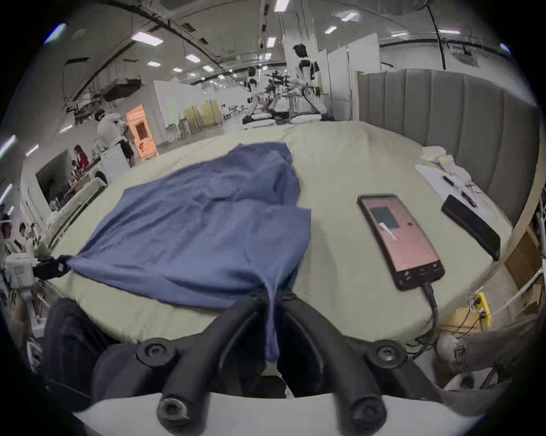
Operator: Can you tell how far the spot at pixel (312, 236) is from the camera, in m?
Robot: about 0.20 metres
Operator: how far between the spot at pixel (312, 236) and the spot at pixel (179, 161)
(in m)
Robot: about 0.70 metres
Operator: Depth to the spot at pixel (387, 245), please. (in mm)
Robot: about 163 millimetres
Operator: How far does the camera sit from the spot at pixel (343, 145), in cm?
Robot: about 46 centimetres
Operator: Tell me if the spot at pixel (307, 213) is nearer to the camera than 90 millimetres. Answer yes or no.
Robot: no
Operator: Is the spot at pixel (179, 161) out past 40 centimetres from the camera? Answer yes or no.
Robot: yes
